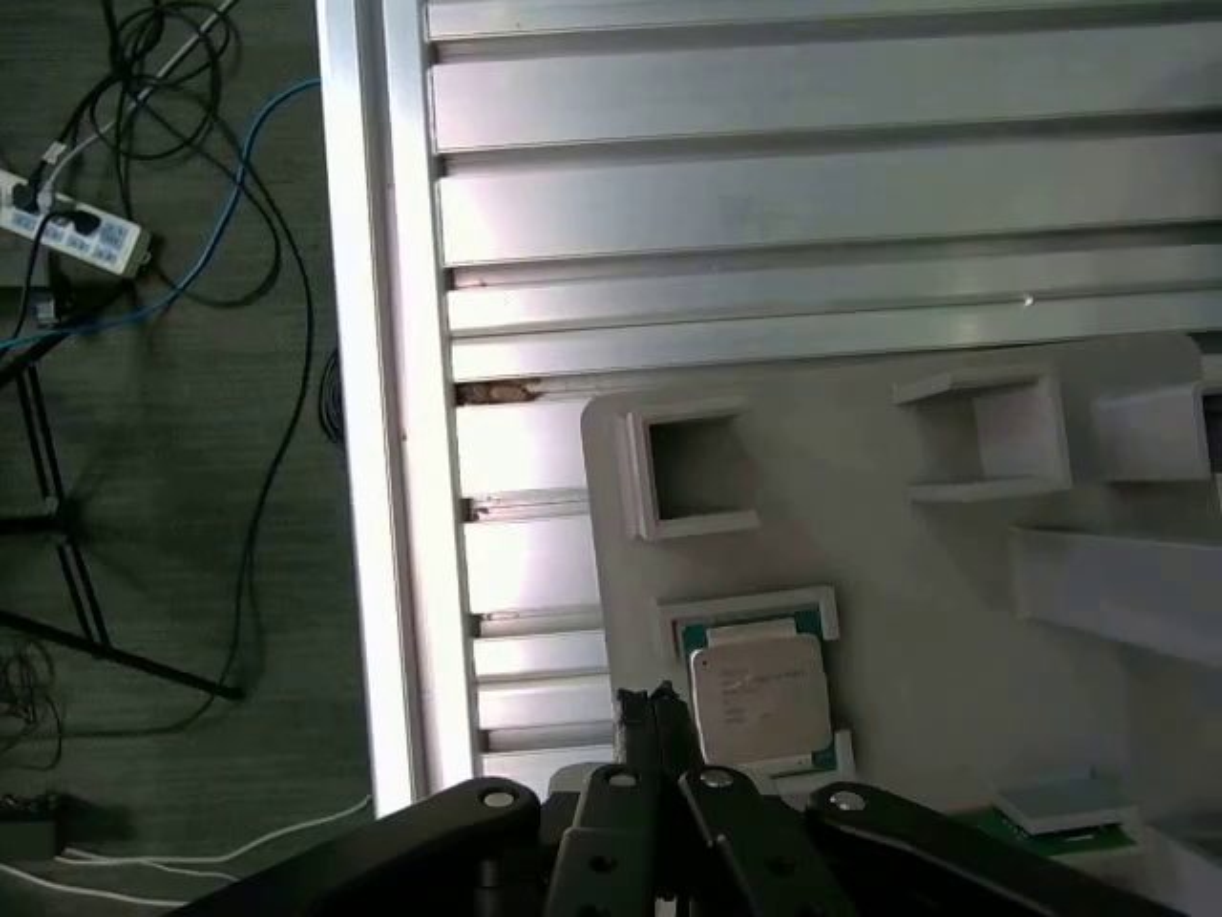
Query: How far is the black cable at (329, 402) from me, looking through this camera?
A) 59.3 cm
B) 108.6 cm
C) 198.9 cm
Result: B)
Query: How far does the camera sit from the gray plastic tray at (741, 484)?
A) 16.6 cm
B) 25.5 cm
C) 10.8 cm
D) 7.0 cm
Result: B)
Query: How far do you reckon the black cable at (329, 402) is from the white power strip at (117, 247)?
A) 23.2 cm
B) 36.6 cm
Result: B)
